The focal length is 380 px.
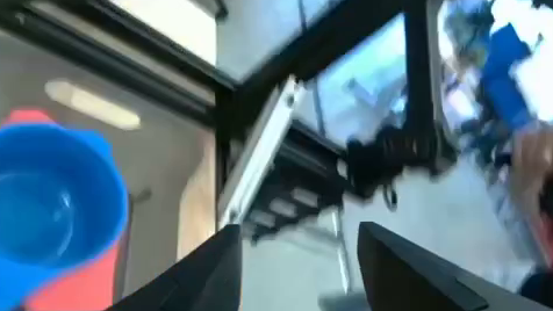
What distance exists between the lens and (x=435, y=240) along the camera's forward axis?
2897 millimetres

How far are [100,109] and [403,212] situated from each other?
2687 millimetres

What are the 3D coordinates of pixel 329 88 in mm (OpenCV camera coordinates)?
(392, -498, 2872)

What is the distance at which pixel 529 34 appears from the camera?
2.886m

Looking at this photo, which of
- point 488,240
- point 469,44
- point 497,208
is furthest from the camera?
point 497,208

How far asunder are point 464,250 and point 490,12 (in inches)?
76.34

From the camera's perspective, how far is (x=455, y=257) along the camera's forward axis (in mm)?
3054

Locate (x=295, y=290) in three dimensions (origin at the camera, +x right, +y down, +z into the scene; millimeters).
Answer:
(80, 580, 1584)

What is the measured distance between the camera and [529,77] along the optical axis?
2.916m

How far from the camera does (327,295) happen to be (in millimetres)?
1736

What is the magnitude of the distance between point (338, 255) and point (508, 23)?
2301 mm

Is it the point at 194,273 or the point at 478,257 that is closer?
the point at 194,273

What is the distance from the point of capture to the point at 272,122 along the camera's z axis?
33.9 cm

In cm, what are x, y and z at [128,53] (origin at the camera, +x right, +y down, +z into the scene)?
(-13.0, -8.9, 33.0)

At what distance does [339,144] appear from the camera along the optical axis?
1.780 feet

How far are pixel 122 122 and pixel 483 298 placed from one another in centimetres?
30.0

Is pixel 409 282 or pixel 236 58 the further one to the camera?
pixel 236 58

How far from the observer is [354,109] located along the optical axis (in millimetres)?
3070

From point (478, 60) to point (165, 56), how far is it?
316.3cm

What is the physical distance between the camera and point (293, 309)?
4.995 ft

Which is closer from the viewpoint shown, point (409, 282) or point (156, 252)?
point (409, 282)

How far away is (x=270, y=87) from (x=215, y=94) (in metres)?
0.070

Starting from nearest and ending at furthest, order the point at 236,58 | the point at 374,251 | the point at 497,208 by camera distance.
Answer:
1. the point at 374,251
2. the point at 236,58
3. the point at 497,208
